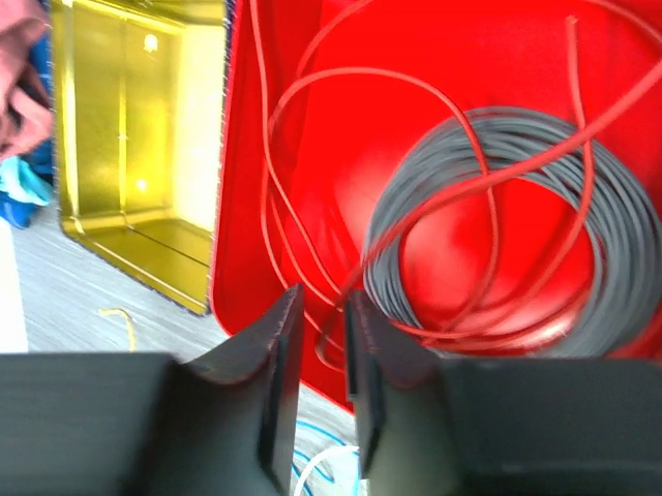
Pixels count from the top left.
Comparing how far pixel (179, 243) and pixel (599, 202) are from the camera, the nearer is pixel (599, 202).
Along the camera's viewing axis, pixel (479, 411) is 3.8 cm out.
Between pixel (335, 345) and pixel (248, 20), the one lying at greater depth is pixel (335, 345).
Comparing how far pixel (150, 431) and pixel (565, 138) are from the camera, the nearer is pixel (150, 431).
The segment joining pixel (479, 411) and pixel (335, 345) has a length of 17.6 cm.
